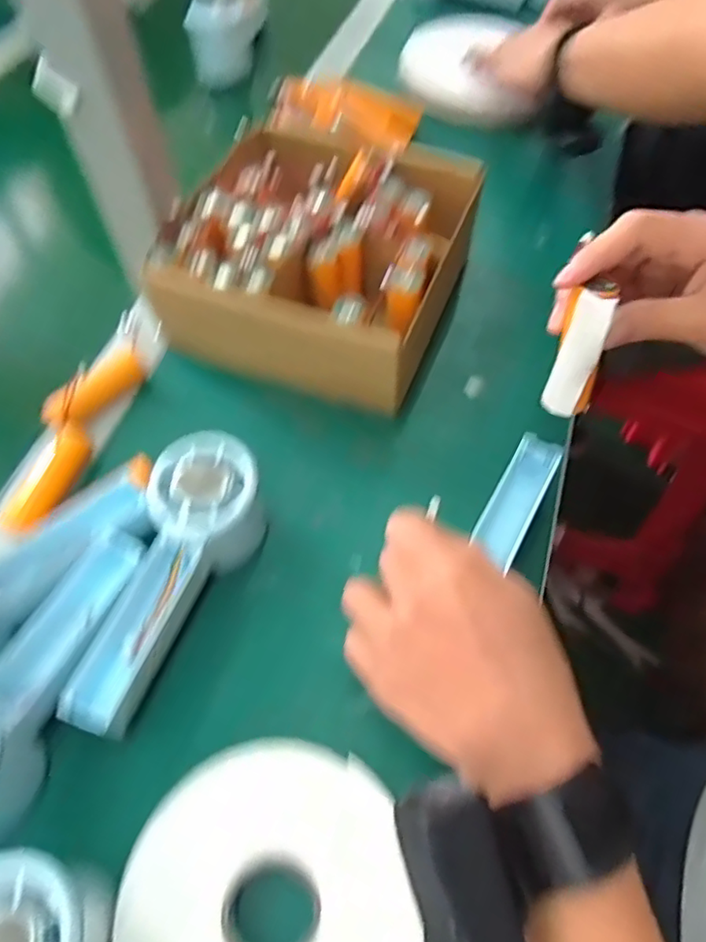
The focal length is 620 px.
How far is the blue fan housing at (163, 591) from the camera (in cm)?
33.1
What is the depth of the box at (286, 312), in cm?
46.2
